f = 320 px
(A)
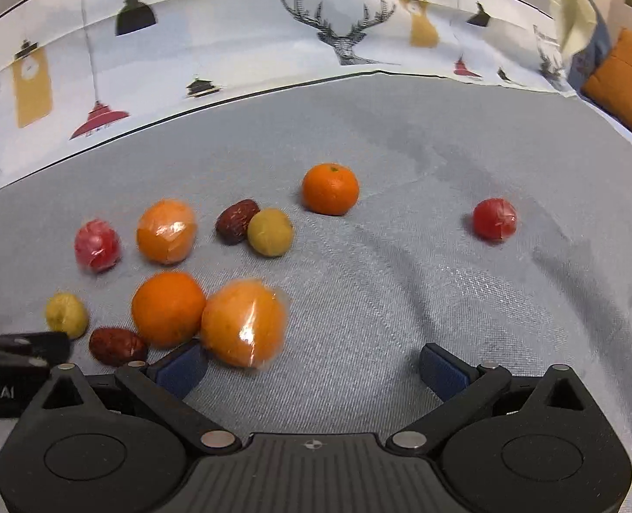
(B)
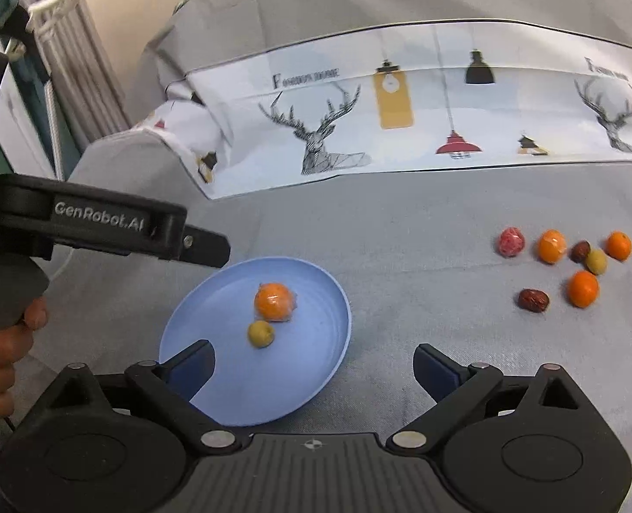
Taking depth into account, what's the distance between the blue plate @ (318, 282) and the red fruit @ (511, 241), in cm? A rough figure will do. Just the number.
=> 22
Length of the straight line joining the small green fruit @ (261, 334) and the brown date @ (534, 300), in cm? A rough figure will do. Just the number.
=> 26
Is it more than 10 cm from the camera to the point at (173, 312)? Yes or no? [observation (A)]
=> yes
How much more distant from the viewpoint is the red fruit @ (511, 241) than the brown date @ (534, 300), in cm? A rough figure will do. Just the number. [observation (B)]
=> 5
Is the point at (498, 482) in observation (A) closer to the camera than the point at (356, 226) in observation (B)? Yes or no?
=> yes
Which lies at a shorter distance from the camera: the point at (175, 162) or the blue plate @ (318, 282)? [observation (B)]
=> blue plate @ (318, 282)
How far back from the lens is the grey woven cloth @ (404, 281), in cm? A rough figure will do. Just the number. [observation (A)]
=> 17
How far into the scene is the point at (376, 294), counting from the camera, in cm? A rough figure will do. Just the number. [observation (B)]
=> 33
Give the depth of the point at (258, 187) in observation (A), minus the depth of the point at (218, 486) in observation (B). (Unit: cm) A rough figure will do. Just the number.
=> 18
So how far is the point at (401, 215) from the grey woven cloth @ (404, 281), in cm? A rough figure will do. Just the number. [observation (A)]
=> 6
